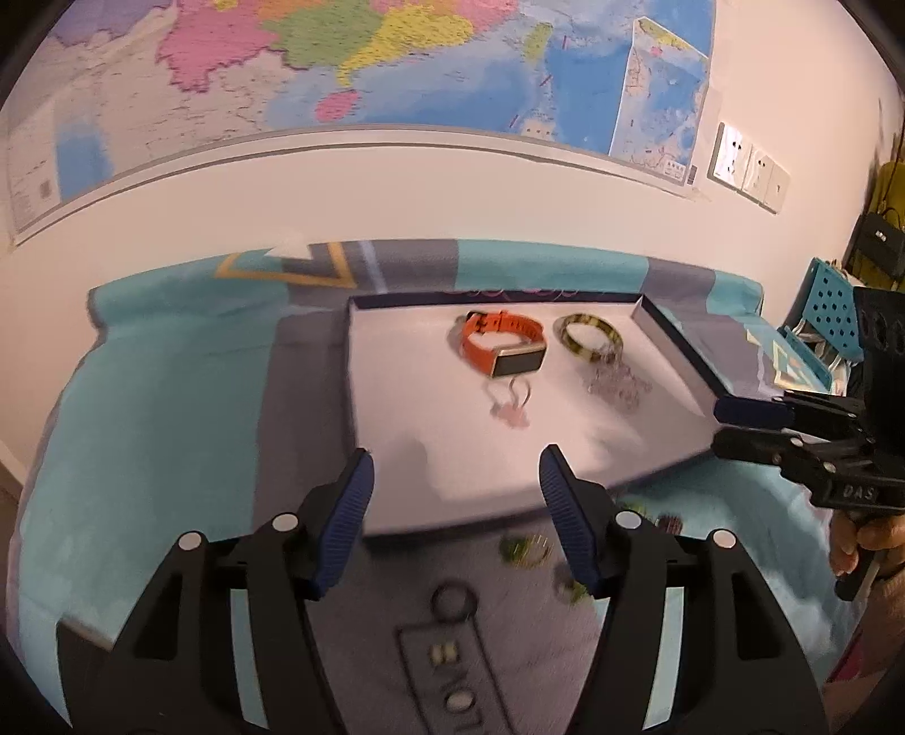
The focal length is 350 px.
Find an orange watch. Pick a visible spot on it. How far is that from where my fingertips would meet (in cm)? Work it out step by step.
Where the fingertips would meet: at (454, 455), depth ≈ 13.1 cm
Orange watch: at (520, 358), depth ≈ 24.5 cm
Forward = object depth - fingertip depth = 24.5 - 13.1 = 11.4 cm
Right of the fingertips ≈ 4.6 cm
Down from the fingertips ≈ -3.9 cm
Distance = √(forward² + right² + down²) = √(11.4² + 4.6² + (-3.9)²) = 12.9 cm
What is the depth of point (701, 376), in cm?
26.3
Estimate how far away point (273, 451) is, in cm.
18.6
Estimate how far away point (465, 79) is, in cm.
23.0
